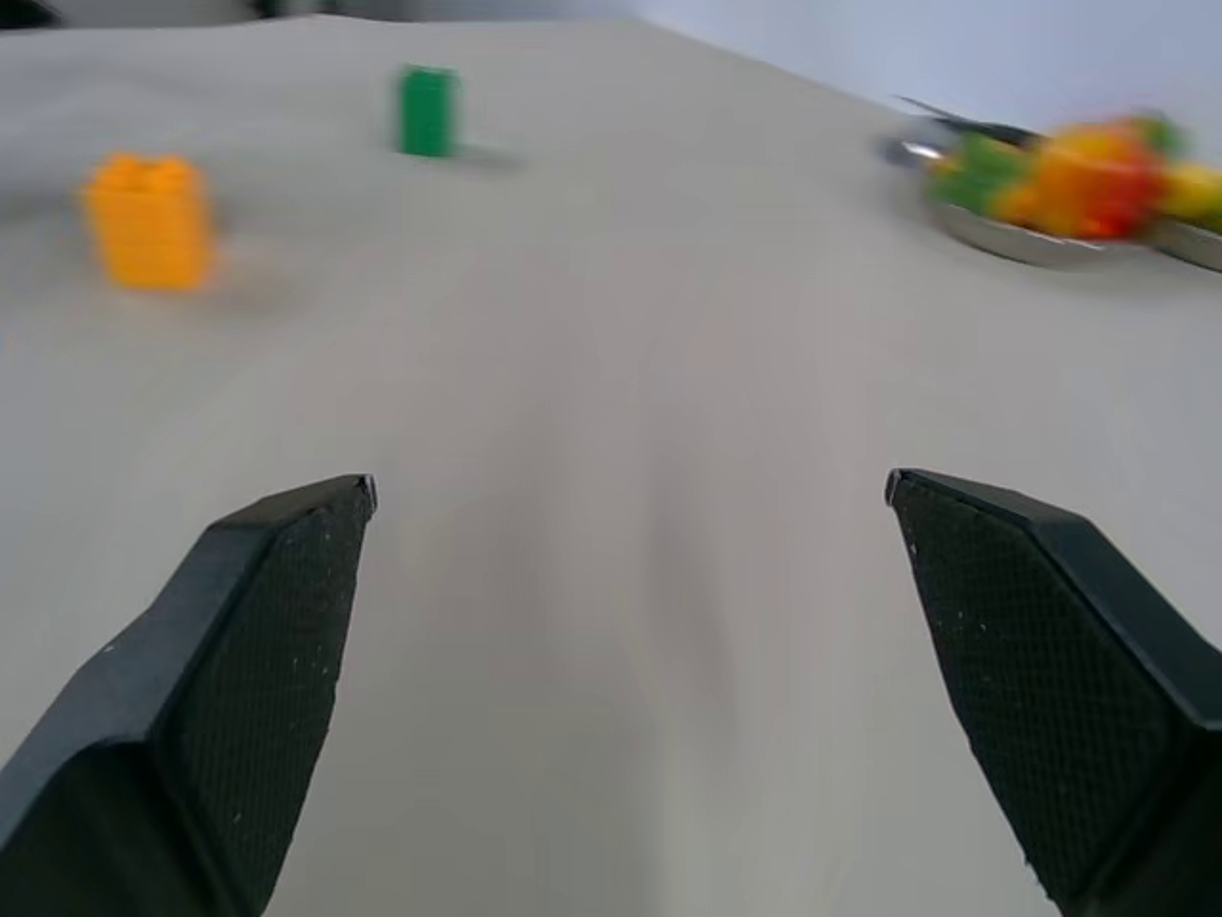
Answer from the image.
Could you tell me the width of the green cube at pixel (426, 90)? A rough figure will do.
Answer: I'd estimate 3 centimeters.
